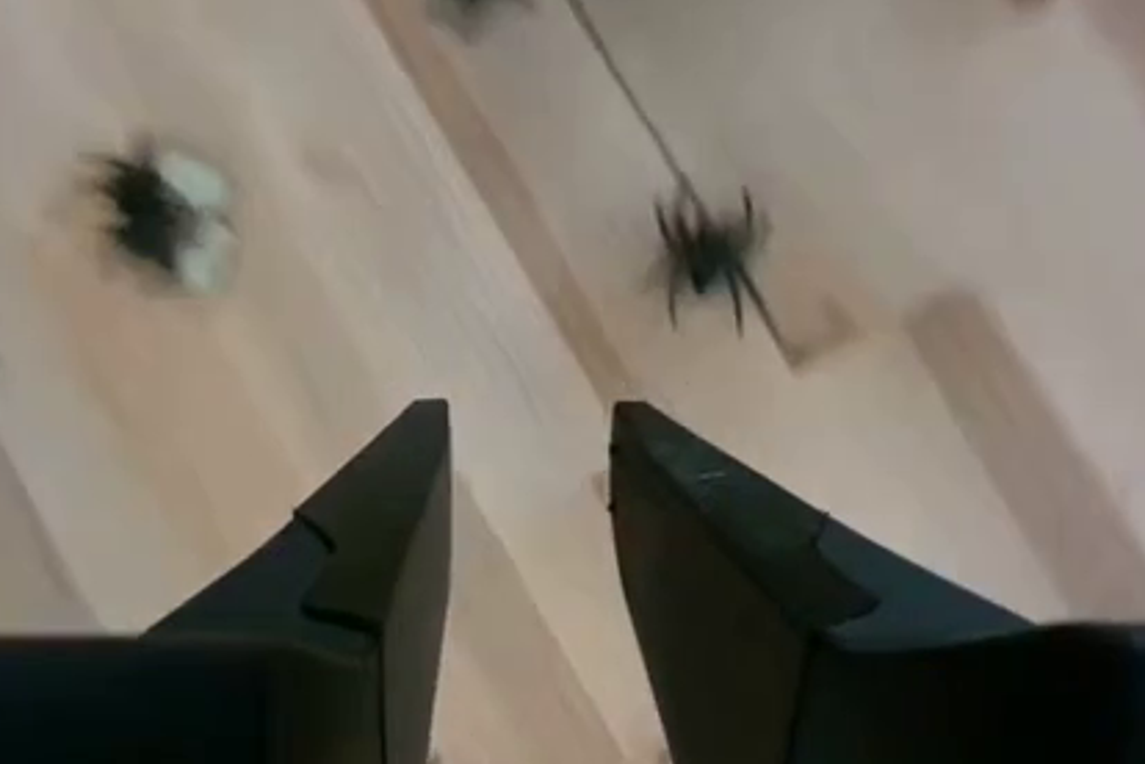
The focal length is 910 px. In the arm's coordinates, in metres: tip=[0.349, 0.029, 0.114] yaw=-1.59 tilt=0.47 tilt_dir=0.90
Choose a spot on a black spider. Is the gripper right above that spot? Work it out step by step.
Black spider: pixel (706, 247)
Going straight down, the gripper lands at: (690, 336)
Offset right in the image ≈ 0.004 m
Offset up in the image ≈ 0.021 m
Image right, in the arm's axes = (cos(yaw), sin(yaw)) = (cos(-1.59), sin(-1.59)) = (-0.019, -1.000)
Image up, in the arm's axes = (-sin(yaw), cos(yaw)) = (1.000, -0.019)
Move = offset right · image right + offset up · image up = 0.004 · (-0.019, -1.000) + 0.021 · (1.000, -0.019) = (0.021, -0.004) m
Goal = tip + move = (0.349, 0.029) + (0.021, -0.004) = (0.370, 0.025) m
Length of the move = √(0.021² + (-0.004)²) = 0.021 m
Lined up (within 0.02 m)? 0.021 ≥ 0.02, so no
